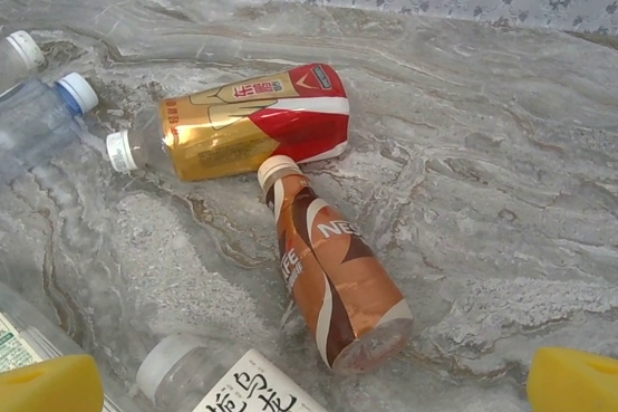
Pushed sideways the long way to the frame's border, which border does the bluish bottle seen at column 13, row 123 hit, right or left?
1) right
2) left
1
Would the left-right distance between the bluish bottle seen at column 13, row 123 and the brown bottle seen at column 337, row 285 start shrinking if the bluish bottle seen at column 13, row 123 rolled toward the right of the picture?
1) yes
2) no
1
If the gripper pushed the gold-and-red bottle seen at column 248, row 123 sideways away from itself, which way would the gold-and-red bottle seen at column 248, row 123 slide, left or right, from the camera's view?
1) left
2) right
1
